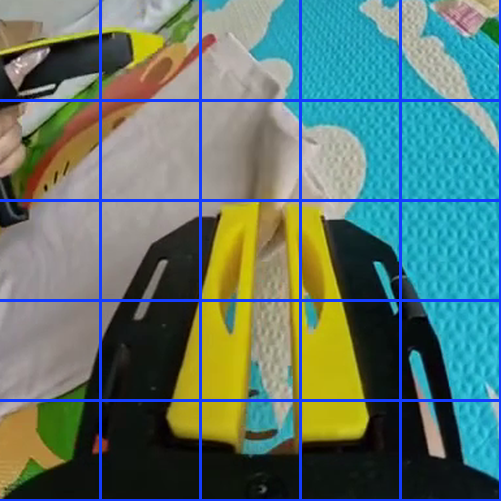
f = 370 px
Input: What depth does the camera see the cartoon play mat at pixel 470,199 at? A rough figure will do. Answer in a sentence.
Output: I'd estimate 0.22 m.
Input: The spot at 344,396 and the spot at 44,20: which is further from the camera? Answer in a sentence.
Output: That's the spot at 44,20.
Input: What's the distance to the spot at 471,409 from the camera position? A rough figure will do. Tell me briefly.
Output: Maybe 0.18 m.
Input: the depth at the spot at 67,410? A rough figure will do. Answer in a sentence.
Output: The spot at 67,410 sits about 0.35 m away.
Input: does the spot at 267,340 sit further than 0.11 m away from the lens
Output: yes
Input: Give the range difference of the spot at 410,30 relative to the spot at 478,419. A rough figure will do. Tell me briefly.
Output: by 0.10 m
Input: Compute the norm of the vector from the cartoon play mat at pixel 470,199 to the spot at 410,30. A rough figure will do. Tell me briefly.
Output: Somewhere around 0.18 m.
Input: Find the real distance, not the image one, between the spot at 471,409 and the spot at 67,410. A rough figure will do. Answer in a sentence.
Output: It comes to 0.37 m.
